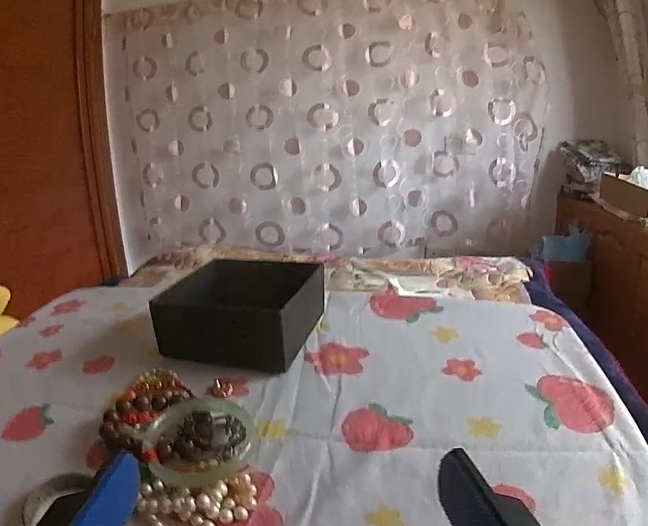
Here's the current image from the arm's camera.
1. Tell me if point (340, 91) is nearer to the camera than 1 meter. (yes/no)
no
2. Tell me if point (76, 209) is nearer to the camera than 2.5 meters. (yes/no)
yes
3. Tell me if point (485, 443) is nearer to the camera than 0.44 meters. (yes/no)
yes
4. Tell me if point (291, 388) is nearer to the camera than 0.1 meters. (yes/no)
no
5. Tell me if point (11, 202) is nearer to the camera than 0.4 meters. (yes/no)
no
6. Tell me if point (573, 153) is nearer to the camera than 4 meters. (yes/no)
yes
